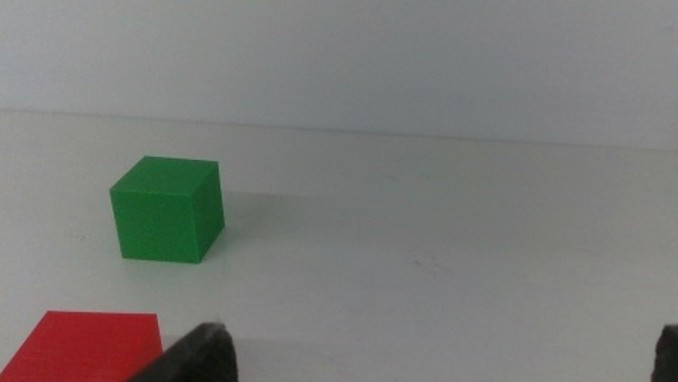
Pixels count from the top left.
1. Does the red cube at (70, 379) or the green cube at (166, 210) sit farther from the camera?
Looks like the green cube.
